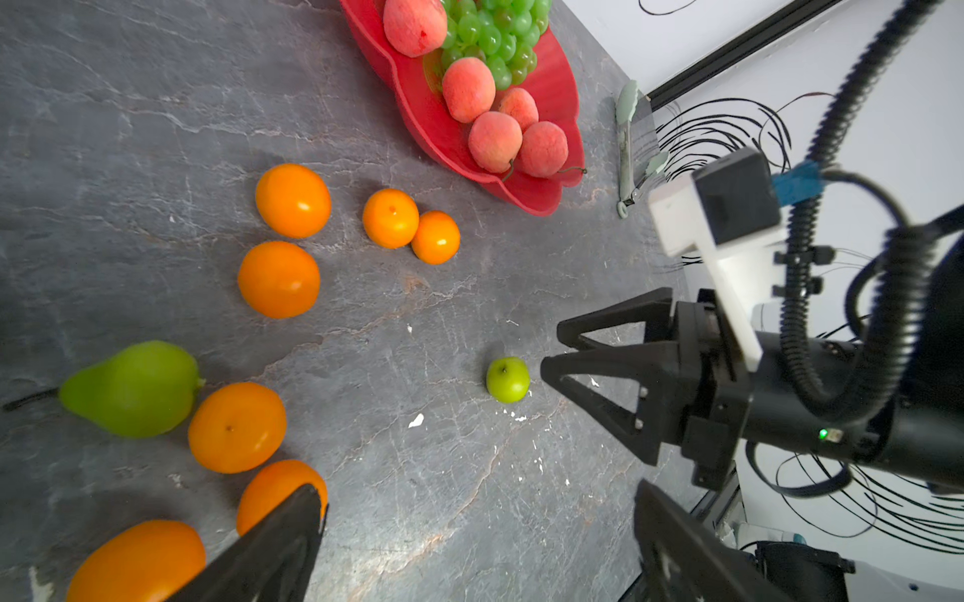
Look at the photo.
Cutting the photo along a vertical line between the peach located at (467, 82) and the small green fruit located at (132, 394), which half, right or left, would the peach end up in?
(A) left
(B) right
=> (B)
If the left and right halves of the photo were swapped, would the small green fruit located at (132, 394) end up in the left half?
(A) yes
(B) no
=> (B)
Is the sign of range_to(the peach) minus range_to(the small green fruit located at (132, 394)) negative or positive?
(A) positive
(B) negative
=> (A)
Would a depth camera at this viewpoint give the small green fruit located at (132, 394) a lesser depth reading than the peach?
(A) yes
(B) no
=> (A)
